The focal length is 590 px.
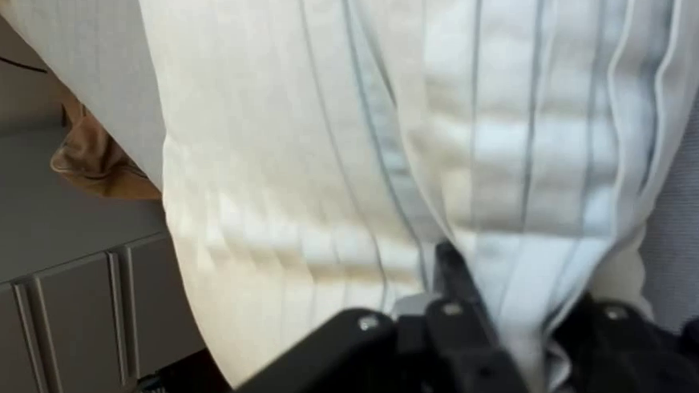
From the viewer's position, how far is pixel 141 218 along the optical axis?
3.749ft

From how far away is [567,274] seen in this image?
0.132 meters

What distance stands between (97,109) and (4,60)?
882 millimetres

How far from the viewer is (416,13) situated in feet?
0.474

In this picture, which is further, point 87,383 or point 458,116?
point 87,383

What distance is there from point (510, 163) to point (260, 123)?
9.6 centimetres

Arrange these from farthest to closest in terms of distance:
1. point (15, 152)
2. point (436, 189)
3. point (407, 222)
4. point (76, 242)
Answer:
point (15, 152)
point (76, 242)
point (407, 222)
point (436, 189)

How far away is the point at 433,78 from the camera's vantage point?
144mm

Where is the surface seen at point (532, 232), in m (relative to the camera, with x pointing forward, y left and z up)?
(0.137, -0.044, -0.009)

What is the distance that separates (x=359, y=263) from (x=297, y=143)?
44 mm

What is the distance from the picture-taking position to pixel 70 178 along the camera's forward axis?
0.791 meters

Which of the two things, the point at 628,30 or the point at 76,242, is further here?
the point at 76,242

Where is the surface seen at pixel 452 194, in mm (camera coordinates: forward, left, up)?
(146, -26, 0)

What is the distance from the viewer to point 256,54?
0.195m

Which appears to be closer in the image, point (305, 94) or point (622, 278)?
point (622, 278)

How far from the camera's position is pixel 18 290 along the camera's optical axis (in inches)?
38.89

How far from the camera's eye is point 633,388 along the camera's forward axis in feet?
0.295

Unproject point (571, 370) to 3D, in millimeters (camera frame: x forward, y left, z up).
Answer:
(131, -51, -40)

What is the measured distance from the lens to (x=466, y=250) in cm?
14.4

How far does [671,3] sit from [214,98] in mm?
149

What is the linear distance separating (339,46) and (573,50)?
69 millimetres

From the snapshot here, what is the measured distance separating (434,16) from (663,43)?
5.2 centimetres

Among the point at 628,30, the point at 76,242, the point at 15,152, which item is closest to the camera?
the point at 628,30
